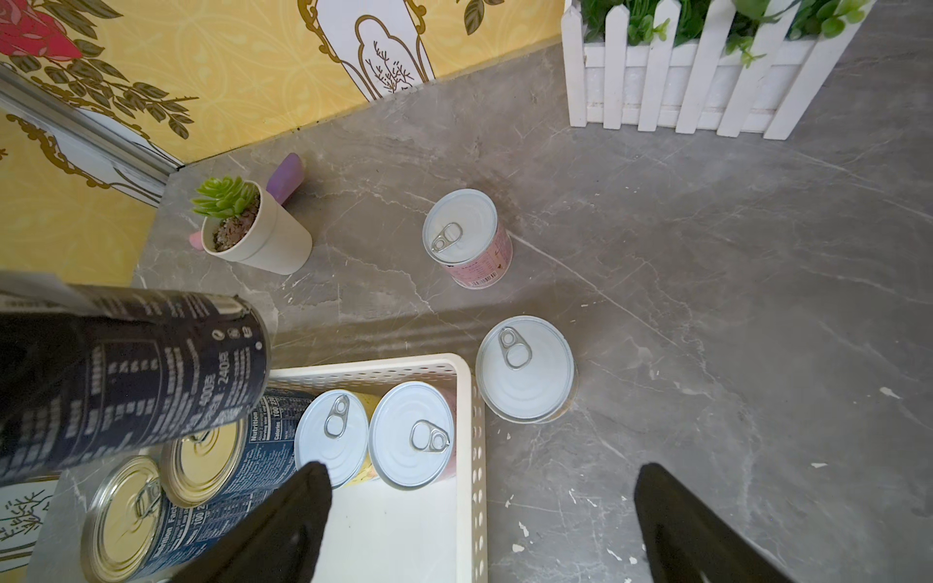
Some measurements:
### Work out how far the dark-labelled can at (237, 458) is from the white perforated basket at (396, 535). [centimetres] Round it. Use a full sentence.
The 3D distance between the dark-labelled can at (237, 458) and the white perforated basket at (396, 535) comes to 15 cm.

